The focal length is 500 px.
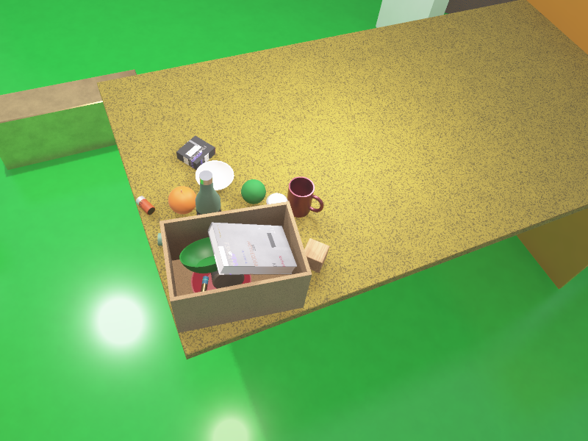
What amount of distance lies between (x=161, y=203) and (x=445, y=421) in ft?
4.760

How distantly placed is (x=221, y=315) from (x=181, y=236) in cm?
20.8

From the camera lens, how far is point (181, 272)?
4.022 ft

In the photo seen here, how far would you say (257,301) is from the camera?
111.0cm

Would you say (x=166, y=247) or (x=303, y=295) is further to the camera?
(x=303, y=295)

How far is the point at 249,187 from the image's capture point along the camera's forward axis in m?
1.318

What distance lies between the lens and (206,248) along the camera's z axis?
115.5 cm

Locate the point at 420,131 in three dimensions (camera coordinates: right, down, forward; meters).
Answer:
(0.404, -0.284, 1.590)

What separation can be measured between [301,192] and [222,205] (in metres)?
0.220

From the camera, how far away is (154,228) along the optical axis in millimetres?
1294

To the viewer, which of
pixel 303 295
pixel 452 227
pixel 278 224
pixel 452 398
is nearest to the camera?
pixel 303 295

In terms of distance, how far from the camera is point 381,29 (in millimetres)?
1887

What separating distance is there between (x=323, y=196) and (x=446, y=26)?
101.3 centimetres

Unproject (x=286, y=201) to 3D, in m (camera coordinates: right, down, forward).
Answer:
(-0.018, -0.044, 1.170)

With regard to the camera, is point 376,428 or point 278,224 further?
point 376,428

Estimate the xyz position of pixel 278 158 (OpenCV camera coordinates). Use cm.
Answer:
(-4.5, -18.4, 147.0)

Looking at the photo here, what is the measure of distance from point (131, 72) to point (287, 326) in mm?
1507

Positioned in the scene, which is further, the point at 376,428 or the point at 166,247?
the point at 376,428

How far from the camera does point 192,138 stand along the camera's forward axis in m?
1.444

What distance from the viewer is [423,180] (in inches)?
58.07

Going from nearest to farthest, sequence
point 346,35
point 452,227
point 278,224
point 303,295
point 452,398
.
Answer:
point 303,295
point 278,224
point 452,227
point 346,35
point 452,398

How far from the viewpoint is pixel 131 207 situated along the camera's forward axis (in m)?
2.437

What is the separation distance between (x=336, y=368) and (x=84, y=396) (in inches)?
39.48
